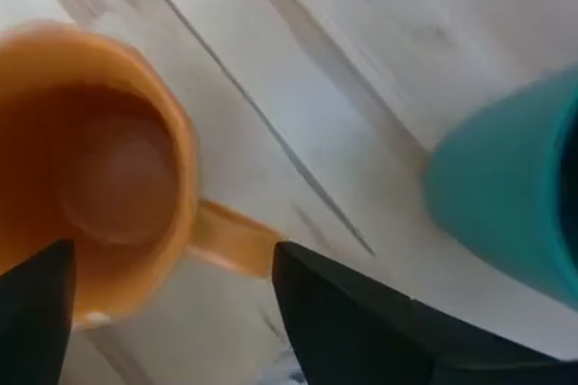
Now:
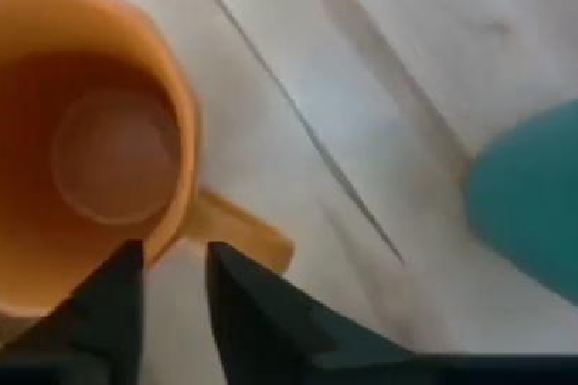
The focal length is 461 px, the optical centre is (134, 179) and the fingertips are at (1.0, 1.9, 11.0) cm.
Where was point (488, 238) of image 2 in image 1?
[446, 224]
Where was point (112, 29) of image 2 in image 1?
[109, 64]
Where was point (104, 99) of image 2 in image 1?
[103, 126]
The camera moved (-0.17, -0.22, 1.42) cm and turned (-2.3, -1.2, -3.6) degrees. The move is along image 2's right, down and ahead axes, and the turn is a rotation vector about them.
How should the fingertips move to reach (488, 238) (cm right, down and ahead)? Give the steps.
Match in image 1: (446, 224)
Lens distortion: small
Without the rotation = (446, 224) rotated by (2.3, 1.2, 3.6) degrees = (456, 226)
Disparity in x = 456 − 488 = -32 px
Pixels from centre = 456 − 134 = 322 px
Depth = (focal length × move right − pixels from centre × move ahead) / disparity = (461 × (-0.17) − 322 × 1.42) / (-32) = (-78.37 − 457.24) / (-32) = -535.61 / (-32) = 16.7 cm
Right of the camera ≈ 13.0 cm
Down from the camera ≈ 2.2 cm
Offset = (right, down, depth) − fingertips = (13.0, 2.2, 16.7) − (1.0, 1.9, 11.0) = (12.0, 0.3, 5.7) cm
Between the fingers? no
